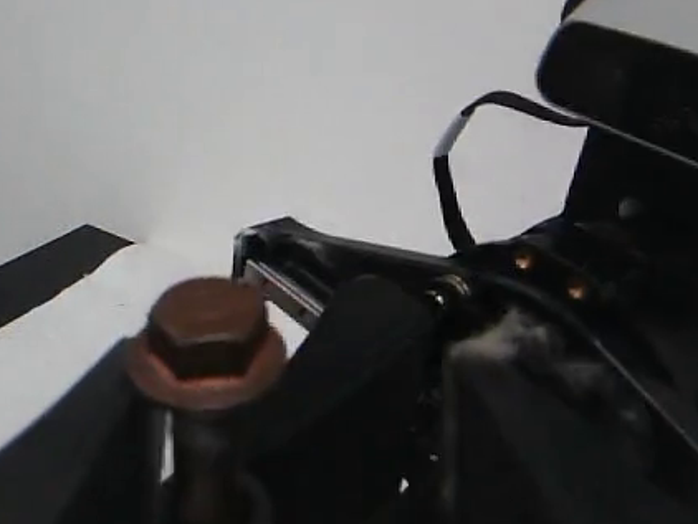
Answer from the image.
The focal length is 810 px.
Please tell me whether the surface at (407,91) or the surface at (376,511) is farther from the camera. Answer: the surface at (407,91)
Please tell me whether the surface at (645,48) or the surface at (187,5) is farther from the camera. Answer: the surface at (187,5)
Please tell me whether the surface at (199,514) or the surface at (406,27) is farther from the camera. Answer: the surface at (406,27)
Let me check the distance from the surface at (187,5) to the surface at (376,511). Roughly is fine. Say it as you would aloud. Answer: sixty centimetres
Estimate how far from the lens the surface at (296,207) is. Roughly is fine. Say it as you would aloud. Answer: seventy-two centimetres
Distance from the surface at (296,207) to the surface at (199,514)? Roughly is fine. Say it as you would aloud. Answer: sixty-two centimetres
